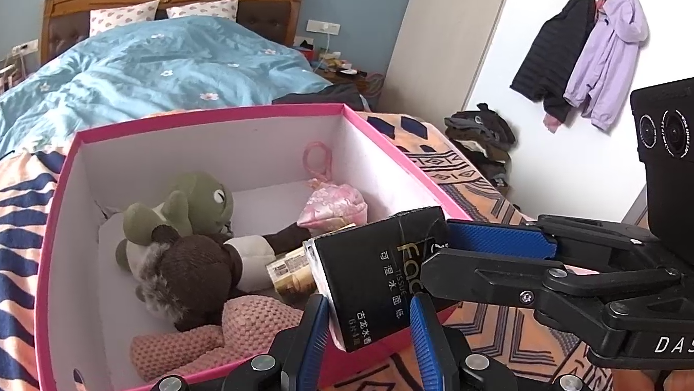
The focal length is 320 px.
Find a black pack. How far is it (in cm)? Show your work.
Position in the image: (379, 271)
Edge pixels: (371, 223), (406, 327)
Size in the image = √((406 - 371)² + (327 - 223)²) = 110 px
Physical size ≈ 4.5 cm
Depth = focal length · physical size / size in the image = 320 · 4.5 / 110 = 13.1 cm
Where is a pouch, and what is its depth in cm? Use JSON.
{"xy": [333, 207], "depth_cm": 28.8}
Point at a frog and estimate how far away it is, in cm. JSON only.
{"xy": [200, 199], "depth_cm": 23.9}
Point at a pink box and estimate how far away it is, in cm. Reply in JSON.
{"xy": [205, 120], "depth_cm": 25.9}
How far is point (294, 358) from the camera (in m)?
0.079
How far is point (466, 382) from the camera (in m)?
0.074
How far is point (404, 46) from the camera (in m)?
2.143
